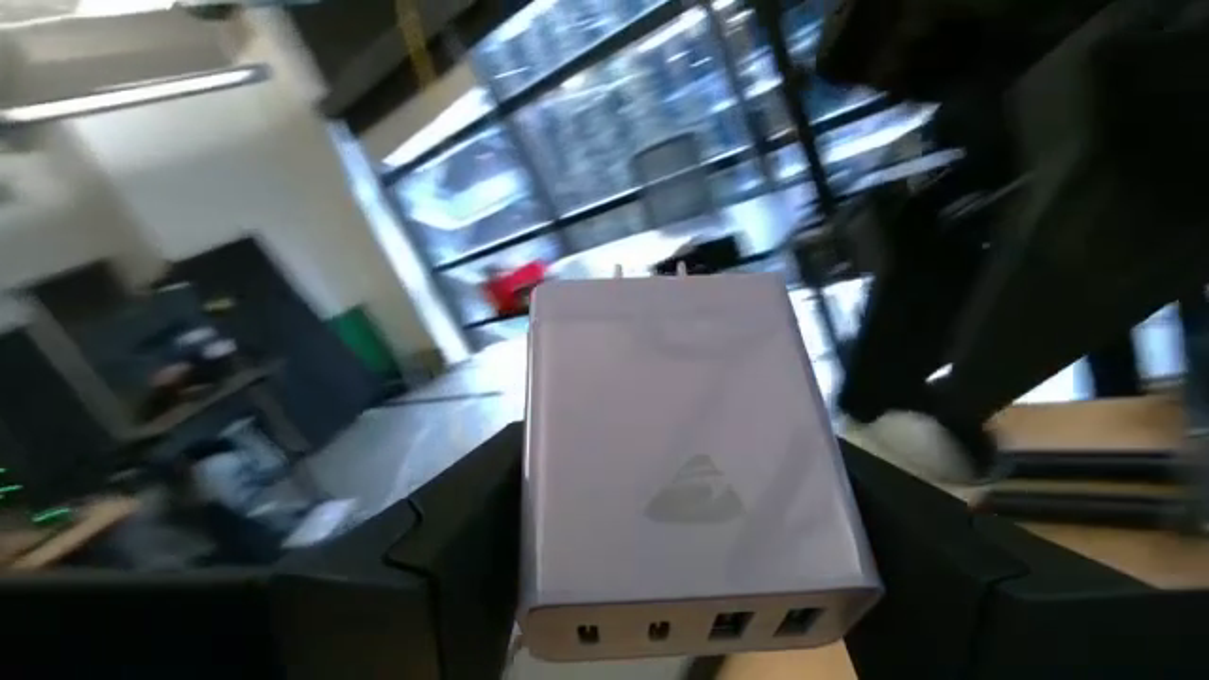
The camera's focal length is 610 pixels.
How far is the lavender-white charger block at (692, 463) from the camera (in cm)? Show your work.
Physical span ≈ 4.3 cm
Edge pixels: (523, 473), (840, 455)
Apparent span = √((840 - 523)² + (473 - 455)²) = 318 px
Depth = focal length × physical span / apparent span = 610 × 4.3 / 318 = 8.2 cm
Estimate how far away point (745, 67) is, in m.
3.066
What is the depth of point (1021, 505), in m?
0.499
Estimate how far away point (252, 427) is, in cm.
303.5
